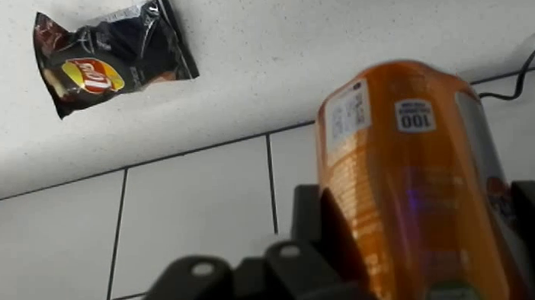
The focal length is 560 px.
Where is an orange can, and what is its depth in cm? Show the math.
Position in the image: (412, 181)
Opposite edges: (333, 237), (506, 184)
Apparent size = √((506 - 333)² + (237 - 184)²) = 181 px
Real size ≈ 4.7 cm
Distance from the camera = focal length × real size / apparent size = 560 × 4.7 / 181 = 14.5 cm
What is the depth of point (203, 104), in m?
0.695
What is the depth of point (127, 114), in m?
0.693
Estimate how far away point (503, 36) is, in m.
0.660
